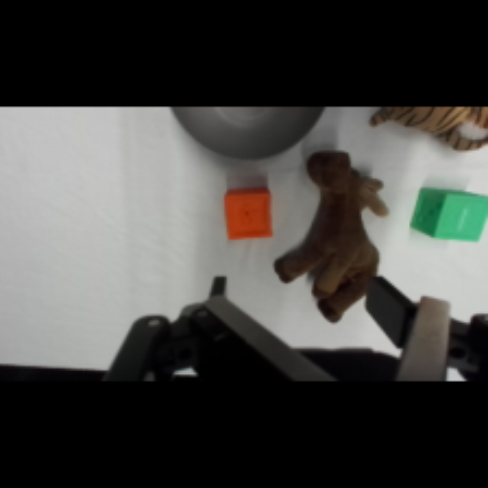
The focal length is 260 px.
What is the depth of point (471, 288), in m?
0.400
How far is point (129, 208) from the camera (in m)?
0.369
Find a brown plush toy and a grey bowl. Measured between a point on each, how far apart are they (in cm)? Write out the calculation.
Brown plush toy: pixel (338, 247), depth ≈ 32.0 cm
Grey bowl: pixel (240, 133), depth ≈ 32.7 cm
Gap in the image plane ≈ 18.5 cm
Depth gap = 32.7 − 32.0 = 0.7 cm
Straight-line distance = √(gap in the image plane² + depth gap²) = √(18.5² + 0.7²) = 18.5 cm
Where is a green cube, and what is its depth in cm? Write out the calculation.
Position in the image: (438, 214)
Edge pixels: (447, 237), (453, 192)
Span in pixels = √((453 − 447)² + (237 − 192)²) = 45 px
True span ≈ 5.5 cm
Depth = focal length × true span / span in pixels = 260 × 5.5 / 45 = 31.8 cm
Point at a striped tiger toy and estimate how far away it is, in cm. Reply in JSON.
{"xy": [462, 127], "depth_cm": 28.4}
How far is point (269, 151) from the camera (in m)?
0.293
